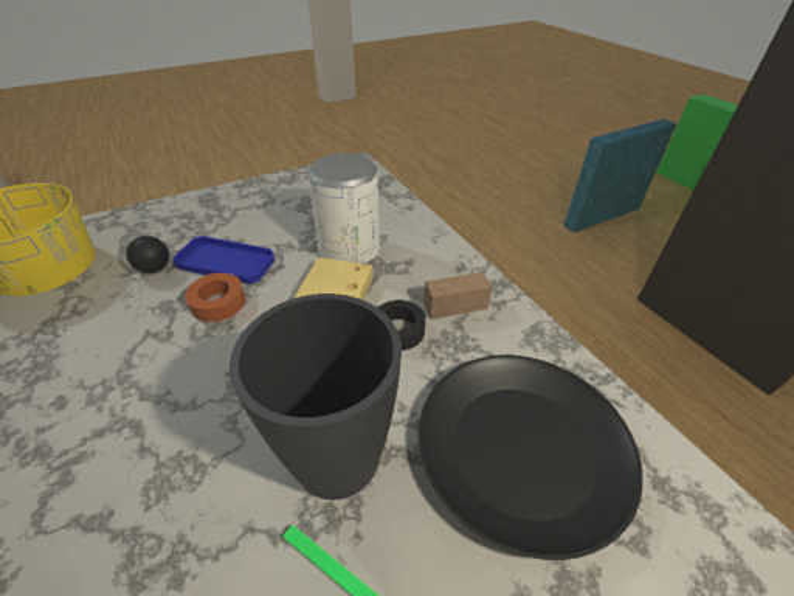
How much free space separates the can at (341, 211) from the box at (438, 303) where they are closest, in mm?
92mm
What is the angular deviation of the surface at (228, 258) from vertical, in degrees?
90 deg
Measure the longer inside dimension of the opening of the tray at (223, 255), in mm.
105mm
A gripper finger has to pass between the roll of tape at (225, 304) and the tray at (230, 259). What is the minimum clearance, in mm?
8mm
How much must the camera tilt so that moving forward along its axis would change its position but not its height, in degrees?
43 deg
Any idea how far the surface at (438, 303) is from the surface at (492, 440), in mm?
143mm
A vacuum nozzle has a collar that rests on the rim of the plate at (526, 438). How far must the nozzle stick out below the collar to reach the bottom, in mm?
13mm
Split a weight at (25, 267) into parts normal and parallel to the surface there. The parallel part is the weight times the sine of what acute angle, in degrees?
84 deg
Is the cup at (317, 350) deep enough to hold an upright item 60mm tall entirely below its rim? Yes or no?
yes
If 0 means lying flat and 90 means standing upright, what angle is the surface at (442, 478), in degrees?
29 deg
